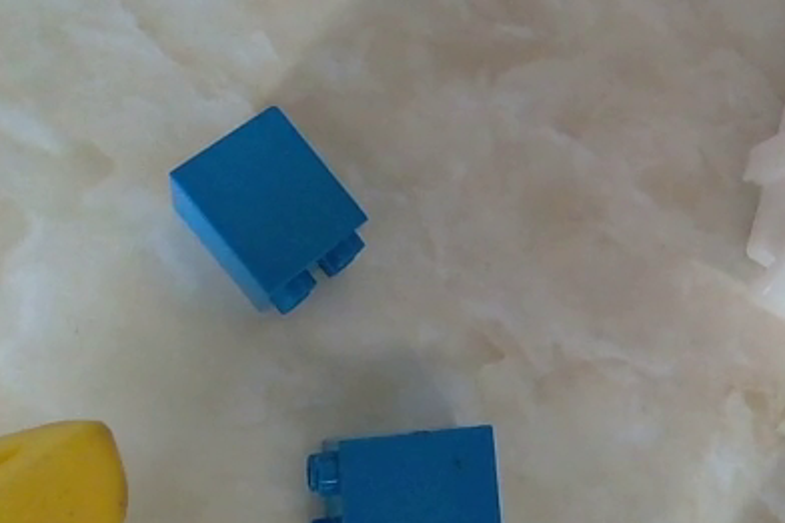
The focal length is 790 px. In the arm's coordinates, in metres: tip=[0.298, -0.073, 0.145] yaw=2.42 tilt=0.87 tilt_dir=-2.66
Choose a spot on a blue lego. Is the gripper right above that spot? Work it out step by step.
Blue lego: pixel (411, 497)
Going straight down, the gripper lands at: (343, 459)
Error right in the picture ≈ 0.016 m
Error up in the picture ≈ -0.010 m
Picture right, in the arm's axes = (cos(yaw), sin(yaw)) = (cos(2.42), sin(2.42)) = (-0.751, 0.661)
Picture up, in the arm's axes = (-sin(yaw), cos(yaw)) = (-0.661, -0.751)
Move = error right × picture right + error up × picture up = 0.016 × (-0.751, 0.661) + (-0.010) × (-0.661, -0.751) = (-0.005, 0.018) m
New position = tip + move = (0.298, -0.073) + (-0.005, 0.018) = (0.293, -0.055) m
Length of the move = √((-0.005)² + 0.018²) = 0.019 m
Lined up (within 0.02 m)? 0.019 < 0.02, so yes
